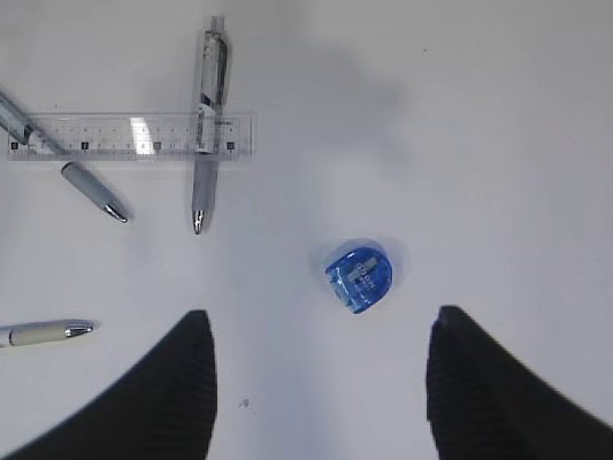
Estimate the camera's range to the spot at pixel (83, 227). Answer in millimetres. Around 400 millimetres.
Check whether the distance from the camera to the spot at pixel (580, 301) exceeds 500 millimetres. nope
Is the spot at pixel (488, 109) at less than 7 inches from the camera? nope
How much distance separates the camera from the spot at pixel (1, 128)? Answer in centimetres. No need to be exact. Around 41 centimetres.
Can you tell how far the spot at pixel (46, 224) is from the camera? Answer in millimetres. I'd estimate 403 millimetres.
